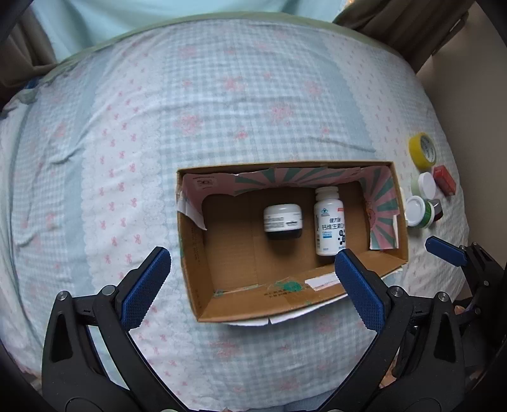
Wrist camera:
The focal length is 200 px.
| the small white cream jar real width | 5.3 cm. |
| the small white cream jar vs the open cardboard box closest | The open cardboard box. |
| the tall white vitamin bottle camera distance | 27.0 cm. |
